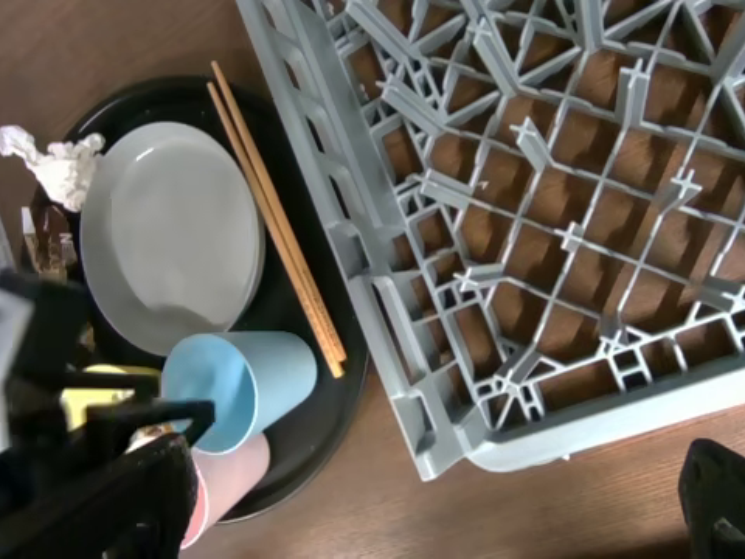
> If the blue cup slid sideways at a constant speed, which way, left or right, would get it out of the photo sooner?
left
> From the camera's view, to sweep the blue cup away from the gripper, do you sweep to the left?
yes
> Would rotating the camera to the right push the shallow black tray located at (166, 100) further from the centre of view?
yes
